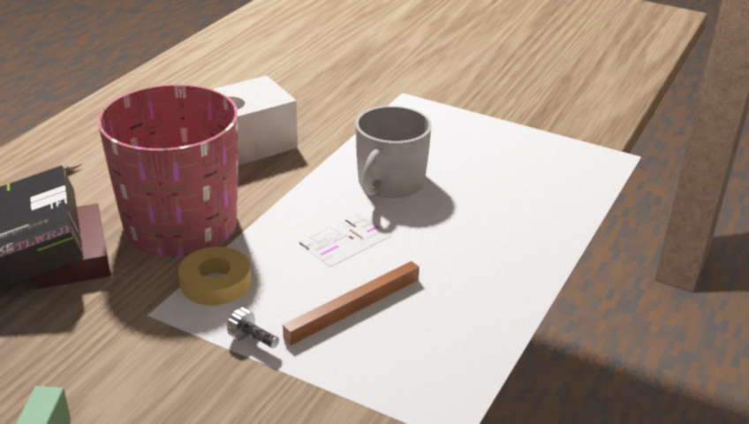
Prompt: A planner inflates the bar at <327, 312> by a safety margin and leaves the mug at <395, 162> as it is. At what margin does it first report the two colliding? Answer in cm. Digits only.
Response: 11.7

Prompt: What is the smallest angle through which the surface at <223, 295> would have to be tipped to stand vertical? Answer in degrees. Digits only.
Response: 0

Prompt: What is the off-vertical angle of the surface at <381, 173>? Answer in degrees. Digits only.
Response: 3

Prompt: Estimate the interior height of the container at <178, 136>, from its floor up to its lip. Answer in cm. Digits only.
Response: 13.0

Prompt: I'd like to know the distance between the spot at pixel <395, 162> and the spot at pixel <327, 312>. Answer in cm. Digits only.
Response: 23.1

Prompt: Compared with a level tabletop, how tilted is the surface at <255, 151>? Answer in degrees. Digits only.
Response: 90

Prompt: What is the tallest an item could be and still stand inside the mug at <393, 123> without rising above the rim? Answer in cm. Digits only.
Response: 7.1

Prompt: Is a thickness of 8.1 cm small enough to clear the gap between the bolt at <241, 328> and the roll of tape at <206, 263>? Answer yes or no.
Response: No

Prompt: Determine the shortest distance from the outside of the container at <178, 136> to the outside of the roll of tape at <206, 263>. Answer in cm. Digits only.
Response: 1.7

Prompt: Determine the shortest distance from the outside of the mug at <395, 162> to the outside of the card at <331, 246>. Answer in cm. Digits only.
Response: 2.4

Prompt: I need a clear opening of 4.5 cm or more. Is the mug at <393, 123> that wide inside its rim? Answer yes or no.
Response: Yes

